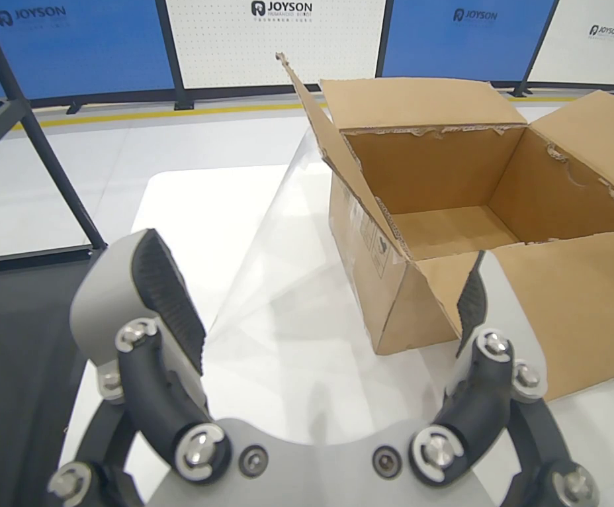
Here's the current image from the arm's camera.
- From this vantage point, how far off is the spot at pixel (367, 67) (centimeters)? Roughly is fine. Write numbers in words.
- Two hundred forty-two centimetres
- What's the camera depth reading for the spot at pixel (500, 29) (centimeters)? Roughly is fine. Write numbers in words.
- Two hundred forty-three centimetres
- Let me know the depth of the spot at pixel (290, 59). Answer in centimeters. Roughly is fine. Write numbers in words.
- Two hundred twenty-eight centimetres
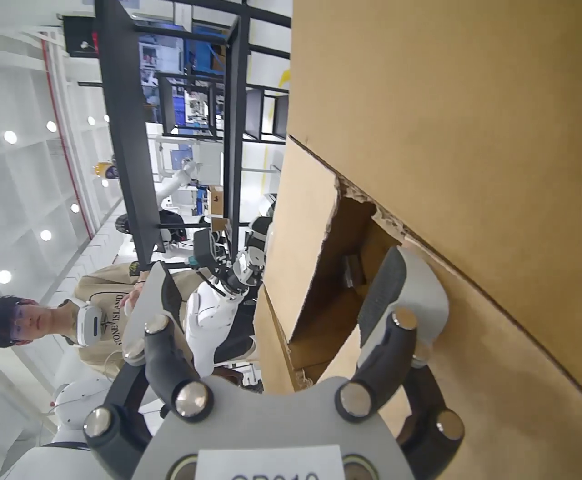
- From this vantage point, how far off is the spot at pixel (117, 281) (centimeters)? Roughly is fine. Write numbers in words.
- Eighty-five centimetres
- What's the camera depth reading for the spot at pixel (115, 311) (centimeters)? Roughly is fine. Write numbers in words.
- Eighty centimetres
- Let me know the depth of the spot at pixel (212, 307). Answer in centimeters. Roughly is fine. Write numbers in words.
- Forty-seven centimetres
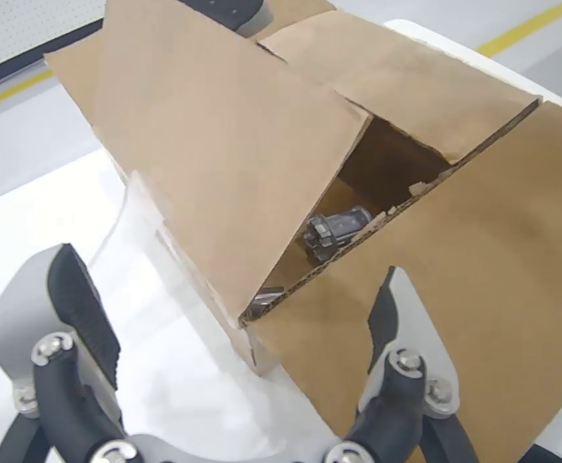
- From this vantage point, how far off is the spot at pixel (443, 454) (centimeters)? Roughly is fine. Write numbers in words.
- Seven centimetres
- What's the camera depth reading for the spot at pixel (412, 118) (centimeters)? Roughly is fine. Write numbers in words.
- Twenty-seven centimetres
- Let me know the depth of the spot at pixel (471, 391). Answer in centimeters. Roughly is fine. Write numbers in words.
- Fourteen centimetres
